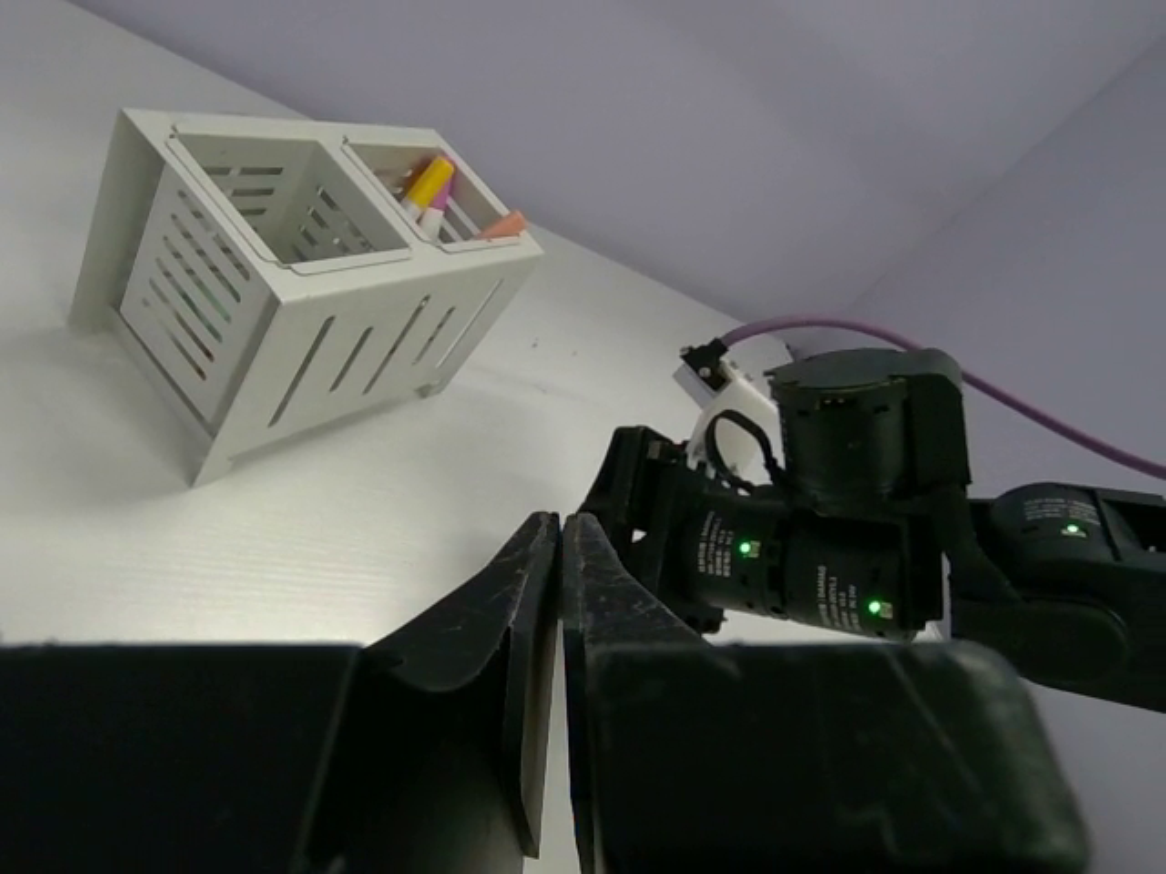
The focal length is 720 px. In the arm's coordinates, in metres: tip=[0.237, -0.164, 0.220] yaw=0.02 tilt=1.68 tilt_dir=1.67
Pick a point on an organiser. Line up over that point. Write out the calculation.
Organiser: pixel (257, 268)
Where the gripper would land: (245, 830)
Offset right in the picture ≈ -0.086 m
Offset up in the picture ≈ 0.148 m
Picture right, in the arm's axes = (cos(yaw), sin(yaw)) = (cos(0.02), sin(0.02)) = (1.000, 0.020)
Picture up, in the arm's axes = (-sin(yaw), cos(yaw)) = (-0.020, 1.000)
Move = offset right × picture right + offset up × picture up = -0.086 × (1.000, 0.020) + 0.148 × (-0.020, 1.000) = (-0.089, 0.146) m
Goal = tip + move = (0.237, -0.164) + (-0.089, 0.146) = (0.148, -0.018) m
Length of the move = √((-0.089)² + 0.146²) = 0.171 m
Lined up before the move (within 0.02 m)? 0.171 ≥ 0.02, so no
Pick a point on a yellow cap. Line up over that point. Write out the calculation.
Yellow cap: pixel (439, 172)
Where the gripper would land: (245, 830)
Offset right in the picture ≈ -0.036 m (measured in the arm's xy plane; from this camera angle, the point appears right of the landing spot)
Offset up in the picture ≈ 0.305 m
Picture right, in the arm's axes = (cos(yaw), sin(yaw)) = (cos(0.02), sin(0.02)) = (1.000, 0.020)
Picture up, in the arm's axes = (-sin(yaw), cos(yaw)) = (-0.020, 1.000)
Move = offset right × picture right + offset up × picture up = -0.036 × (1.000, 0.020) + 0.305 × (-0.020, 1.000) = (-0.042, 0.304) m
Goal = tip + move = (0.237, -0.164) + (-0.042, 0.304) = (0.195, 0.140) m
Length of the move = √((-0.042)² + 0.304²) = 0.307 m
Lined up before the move (within 0.02 m)? 0.307 ≥ 0.02, so no
